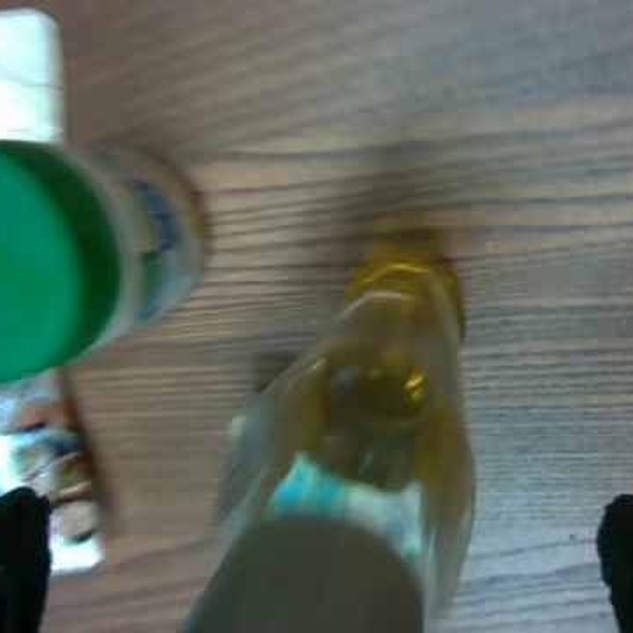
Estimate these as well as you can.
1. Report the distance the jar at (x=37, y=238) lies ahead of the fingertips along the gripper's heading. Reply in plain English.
6.6 cm.
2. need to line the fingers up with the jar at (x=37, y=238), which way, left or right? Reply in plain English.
I'd say left.
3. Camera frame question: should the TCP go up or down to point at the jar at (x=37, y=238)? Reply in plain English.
Up in the wrist-cam view.
